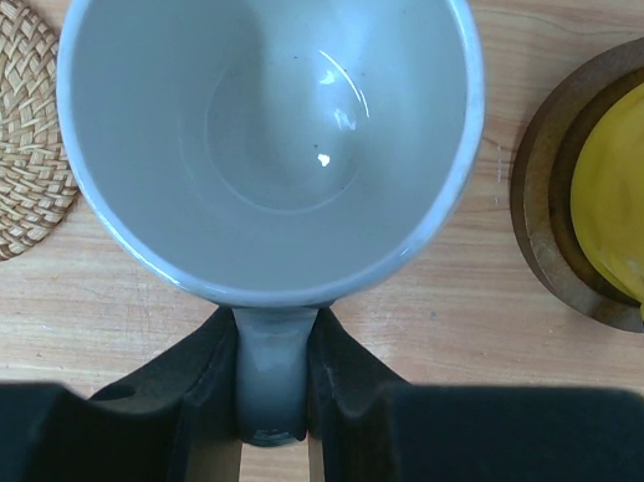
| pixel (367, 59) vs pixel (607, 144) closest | Pixel (367, 59) |
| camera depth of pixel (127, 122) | 10 cm |
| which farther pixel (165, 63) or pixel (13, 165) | Pixel (13, 165) |
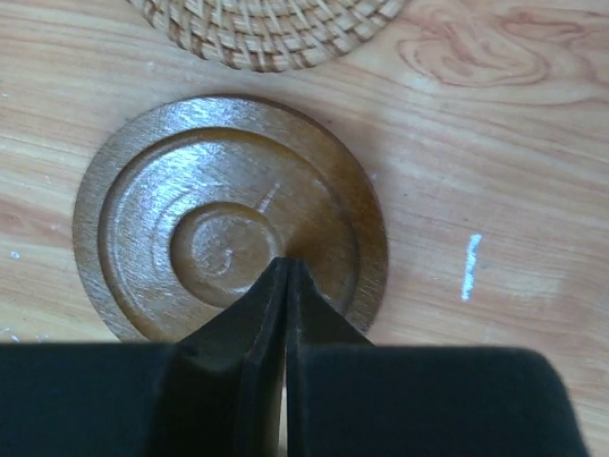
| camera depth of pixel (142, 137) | 14 cm |
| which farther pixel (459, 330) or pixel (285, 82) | Pixel (459, 330) |
